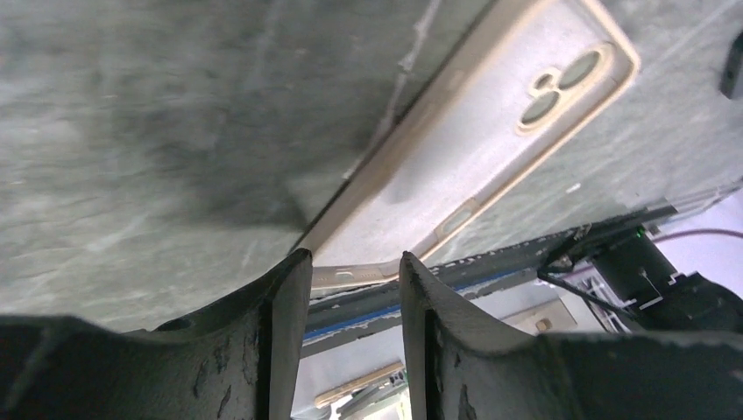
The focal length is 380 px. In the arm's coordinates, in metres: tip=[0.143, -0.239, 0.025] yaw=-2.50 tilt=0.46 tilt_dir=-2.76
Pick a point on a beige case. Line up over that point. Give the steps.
Beige case: at (465, 146)
Going straight down, the gripper lands at: (340, 228)
Offset right in the image ≈ 0.053 m
Offset up in the image ≈ 0.028 m
Image right, in the arm's axes = (cos(yaw), sin(yaw)) = (cos(-2.50), sin(-2.50)) = (-0.801, -0.598)
Image up, in the arm's axes = (-sin(yaw), cos(yaw)) = (0.598, -0.801)
Move = offset right × image right + offset up × image up = 0.053 × (-0.801, -0.598) + 0.028 × (0.598, -0.801) = (-0.026, -0.054) m
Goal = tip + move = (0.143, -0.239) + (-0.026, -0.054) = (0.117, -0.293) m
Distance to move = √((-0.026)² + (-0.054)²) = 0.060 m
Already lined up (within 0.02 m)? 0.060 ≥ 0.02, so no
